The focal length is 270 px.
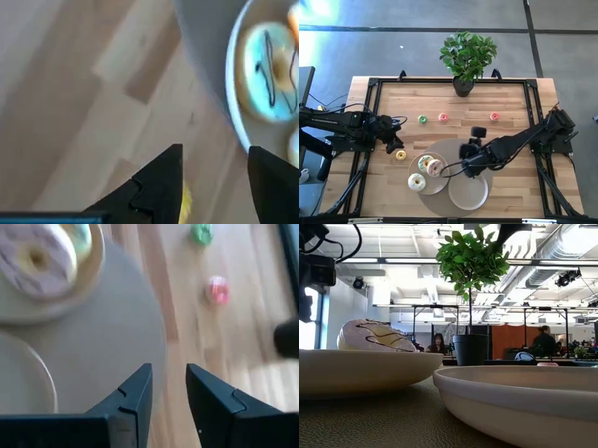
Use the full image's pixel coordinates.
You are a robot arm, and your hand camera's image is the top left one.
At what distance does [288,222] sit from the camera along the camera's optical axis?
6.8 cm

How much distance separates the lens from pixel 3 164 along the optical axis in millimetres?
159

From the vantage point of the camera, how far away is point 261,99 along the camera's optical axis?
0.198 meters

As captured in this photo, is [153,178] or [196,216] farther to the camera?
[196,216]

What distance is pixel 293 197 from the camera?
0.064 metres

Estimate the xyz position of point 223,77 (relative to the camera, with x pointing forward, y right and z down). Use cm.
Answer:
(22.2, 6.2, -2.9)

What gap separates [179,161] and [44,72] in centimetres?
11.5

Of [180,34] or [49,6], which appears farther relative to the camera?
[180,34]

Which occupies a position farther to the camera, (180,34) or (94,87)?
(180,34)

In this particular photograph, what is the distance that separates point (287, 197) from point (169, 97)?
0.457 ft

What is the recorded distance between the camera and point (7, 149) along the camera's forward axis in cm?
16.1

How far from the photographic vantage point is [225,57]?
0.739 ft

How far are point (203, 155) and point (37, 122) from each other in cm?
11.5

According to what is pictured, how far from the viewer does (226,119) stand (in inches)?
8.63

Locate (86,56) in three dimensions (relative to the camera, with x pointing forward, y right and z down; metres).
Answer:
(0.182, -0.039, -0.035)

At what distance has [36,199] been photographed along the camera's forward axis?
16.3 centimetres

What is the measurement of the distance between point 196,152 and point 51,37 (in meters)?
0.124
